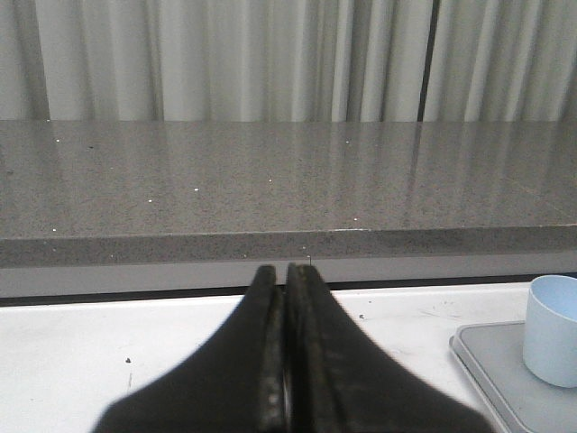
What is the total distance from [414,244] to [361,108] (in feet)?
2.373

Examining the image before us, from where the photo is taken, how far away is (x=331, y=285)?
0.631 metres

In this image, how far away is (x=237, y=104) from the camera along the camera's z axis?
1.210m

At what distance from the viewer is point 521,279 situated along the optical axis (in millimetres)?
653

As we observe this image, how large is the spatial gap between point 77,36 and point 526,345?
1141 mm

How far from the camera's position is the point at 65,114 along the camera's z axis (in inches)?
45.26

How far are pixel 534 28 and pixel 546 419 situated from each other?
3.697ft

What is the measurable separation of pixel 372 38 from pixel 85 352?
1.004 metres

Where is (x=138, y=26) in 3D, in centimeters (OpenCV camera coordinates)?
(-37.6, -42.3, 110.9)

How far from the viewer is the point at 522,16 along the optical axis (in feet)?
3.956

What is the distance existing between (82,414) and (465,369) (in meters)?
0.385

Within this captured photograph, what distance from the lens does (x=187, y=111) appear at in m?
1.183

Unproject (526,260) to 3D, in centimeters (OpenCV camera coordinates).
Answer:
(33.9, 9.1, 63.8)

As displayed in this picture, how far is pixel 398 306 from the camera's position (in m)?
0.596

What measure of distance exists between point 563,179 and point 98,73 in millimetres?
1078

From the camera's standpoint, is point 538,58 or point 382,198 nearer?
point 382,198

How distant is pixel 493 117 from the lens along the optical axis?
1.314m

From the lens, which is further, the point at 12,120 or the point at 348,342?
the point at 12,120

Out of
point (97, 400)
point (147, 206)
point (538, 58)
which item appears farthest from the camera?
point (538, 58)

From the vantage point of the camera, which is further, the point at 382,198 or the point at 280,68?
the point at 280,68

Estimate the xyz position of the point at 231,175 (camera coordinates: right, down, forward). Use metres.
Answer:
(-0.103, -0.037, 0.782)

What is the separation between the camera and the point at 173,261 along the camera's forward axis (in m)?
0.586

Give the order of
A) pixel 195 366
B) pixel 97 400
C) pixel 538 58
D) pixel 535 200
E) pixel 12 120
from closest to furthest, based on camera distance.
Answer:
pixel 195 366, pixel 97 400, pixel 535 200, pixel 12 120, pixel 538 58
